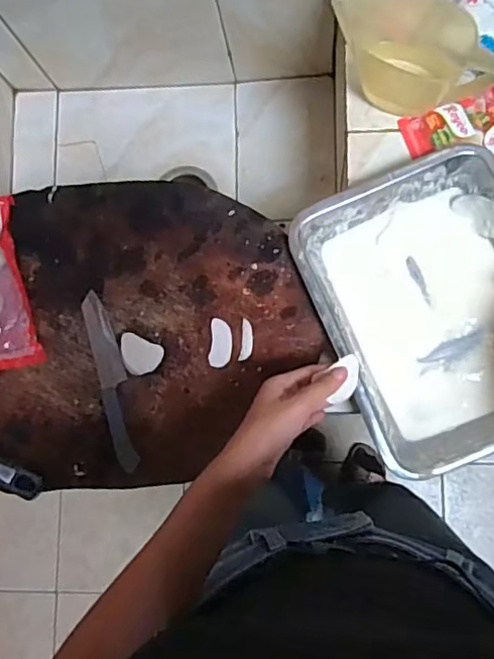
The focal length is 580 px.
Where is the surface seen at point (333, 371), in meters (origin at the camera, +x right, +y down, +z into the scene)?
(0.075, 0.037, 0.501)

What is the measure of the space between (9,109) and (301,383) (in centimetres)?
72.3

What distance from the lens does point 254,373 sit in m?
0.568

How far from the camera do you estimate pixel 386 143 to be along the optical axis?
0.611 metres

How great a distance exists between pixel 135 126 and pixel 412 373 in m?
0.637

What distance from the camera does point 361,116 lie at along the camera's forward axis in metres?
0.623

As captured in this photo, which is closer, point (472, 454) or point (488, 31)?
point (472, 454)

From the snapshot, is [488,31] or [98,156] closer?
[488,31]

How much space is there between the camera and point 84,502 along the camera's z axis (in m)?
1.340

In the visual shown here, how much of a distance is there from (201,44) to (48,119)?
287 mm

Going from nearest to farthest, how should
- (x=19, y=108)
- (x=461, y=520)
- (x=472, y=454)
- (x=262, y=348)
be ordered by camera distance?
(x=472, y=454) → (x=262, y=348) → (x=19, y=108) → (x=461, y=520)

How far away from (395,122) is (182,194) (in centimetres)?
23.9

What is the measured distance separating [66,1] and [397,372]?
0.657 m

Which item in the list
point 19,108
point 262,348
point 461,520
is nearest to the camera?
point 262,348

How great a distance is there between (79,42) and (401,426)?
70.6 centimetres

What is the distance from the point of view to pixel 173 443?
1.831ft

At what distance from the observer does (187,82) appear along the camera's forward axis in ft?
2.991

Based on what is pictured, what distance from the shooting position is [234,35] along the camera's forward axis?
82.4 centimetres

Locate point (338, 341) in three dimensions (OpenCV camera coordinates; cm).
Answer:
(8.7, 1.2, 54.4)

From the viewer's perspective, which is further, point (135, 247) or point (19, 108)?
point (19, 108)

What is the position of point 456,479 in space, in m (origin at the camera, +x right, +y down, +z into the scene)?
(0.474, 0.341, 1.286)

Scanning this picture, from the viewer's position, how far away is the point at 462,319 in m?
0.574

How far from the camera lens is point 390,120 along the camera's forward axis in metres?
0.608
